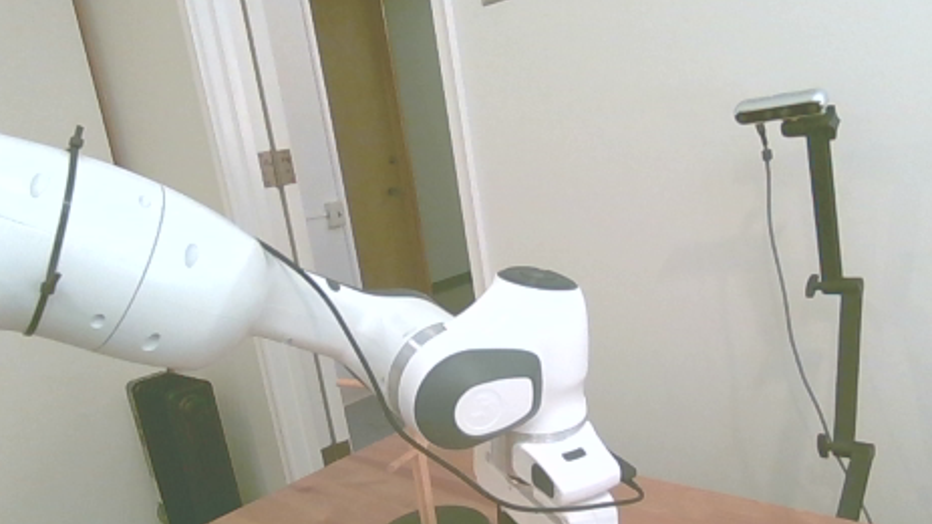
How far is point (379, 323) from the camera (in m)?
0.670
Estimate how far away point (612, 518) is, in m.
0.673
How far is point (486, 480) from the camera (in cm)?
80.5
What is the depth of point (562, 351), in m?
0.650
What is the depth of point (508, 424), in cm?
62.5
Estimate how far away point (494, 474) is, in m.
0.785
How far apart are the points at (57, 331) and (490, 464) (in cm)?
43.1
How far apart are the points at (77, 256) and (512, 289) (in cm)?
31.0
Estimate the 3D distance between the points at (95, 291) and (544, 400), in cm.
34.5
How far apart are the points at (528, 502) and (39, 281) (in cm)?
44.5
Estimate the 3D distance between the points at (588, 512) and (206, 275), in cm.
35.9
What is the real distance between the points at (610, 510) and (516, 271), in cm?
21.6
